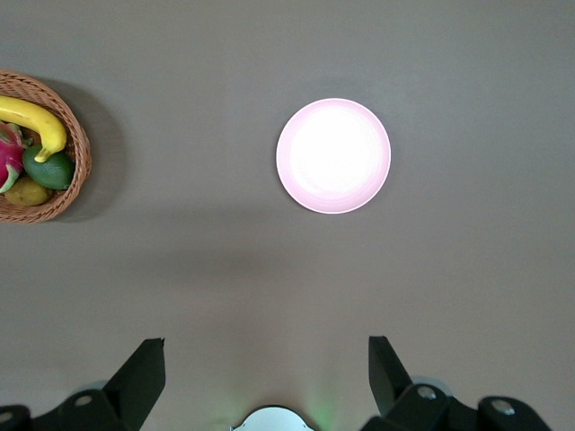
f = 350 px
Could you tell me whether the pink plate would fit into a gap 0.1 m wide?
No
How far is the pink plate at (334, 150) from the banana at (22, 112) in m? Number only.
0.515
